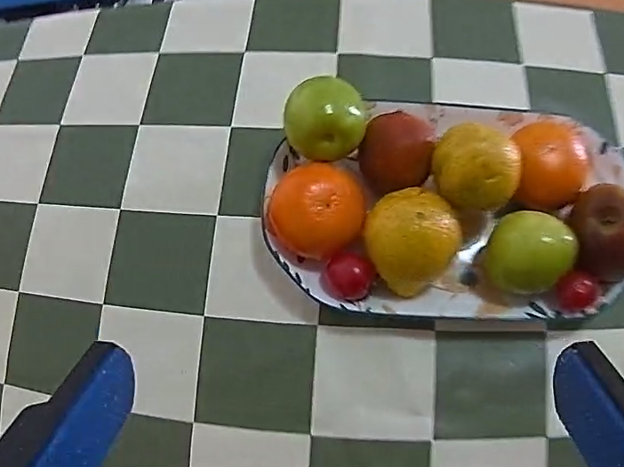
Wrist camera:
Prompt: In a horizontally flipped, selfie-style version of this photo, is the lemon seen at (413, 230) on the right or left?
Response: left

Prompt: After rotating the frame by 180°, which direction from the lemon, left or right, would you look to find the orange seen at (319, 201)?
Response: right

